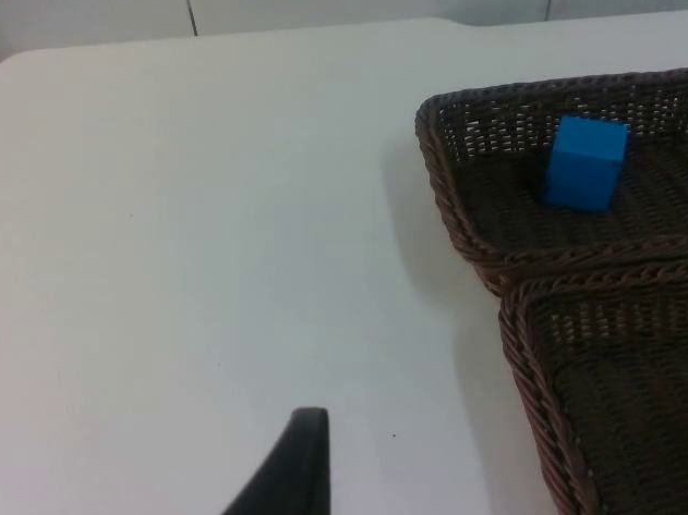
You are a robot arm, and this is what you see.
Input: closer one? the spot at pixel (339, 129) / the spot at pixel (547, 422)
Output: The spot at pixel (547, 422)
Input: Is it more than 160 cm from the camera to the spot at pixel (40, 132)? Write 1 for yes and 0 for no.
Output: 0
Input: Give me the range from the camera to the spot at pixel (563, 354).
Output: 43.9 cm
